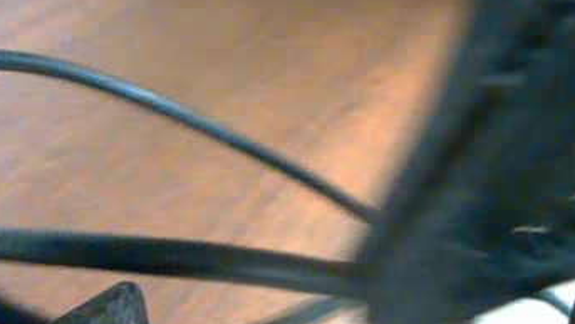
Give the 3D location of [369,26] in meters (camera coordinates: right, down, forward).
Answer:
(0.105, -0.173, 0.677)

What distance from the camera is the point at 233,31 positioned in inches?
24.26

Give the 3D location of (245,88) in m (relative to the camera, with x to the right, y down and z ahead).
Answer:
(-0.040, -0.074, 0.552)

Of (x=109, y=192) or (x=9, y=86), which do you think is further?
(x=9, y=86)

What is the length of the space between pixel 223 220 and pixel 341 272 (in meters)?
0.354

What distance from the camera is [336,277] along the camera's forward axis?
9.0 cm

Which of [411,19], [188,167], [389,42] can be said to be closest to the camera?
[188,167]

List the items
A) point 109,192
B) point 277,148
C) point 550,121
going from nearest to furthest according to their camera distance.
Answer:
point 550,121 < point 109,192 < point 277,148

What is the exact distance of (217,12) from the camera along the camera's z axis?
2.094 ft

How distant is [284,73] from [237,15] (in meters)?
0.111

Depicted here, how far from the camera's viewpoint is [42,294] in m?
0.379

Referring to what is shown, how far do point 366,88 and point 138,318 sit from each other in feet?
1.678

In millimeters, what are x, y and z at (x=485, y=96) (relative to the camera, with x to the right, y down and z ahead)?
(26, -9, 70)

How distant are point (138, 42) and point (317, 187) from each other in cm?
24.8

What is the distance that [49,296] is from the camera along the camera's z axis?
37.9 cm

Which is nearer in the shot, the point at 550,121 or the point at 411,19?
the point at 550,121

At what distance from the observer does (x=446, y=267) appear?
7.8 cm

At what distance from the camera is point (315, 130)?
52.5 cm

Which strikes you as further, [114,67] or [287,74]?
[287,74]

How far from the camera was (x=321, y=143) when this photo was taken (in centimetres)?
51.3

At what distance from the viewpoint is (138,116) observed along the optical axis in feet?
1.645

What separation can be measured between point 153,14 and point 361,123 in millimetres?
262

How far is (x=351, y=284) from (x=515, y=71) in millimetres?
42
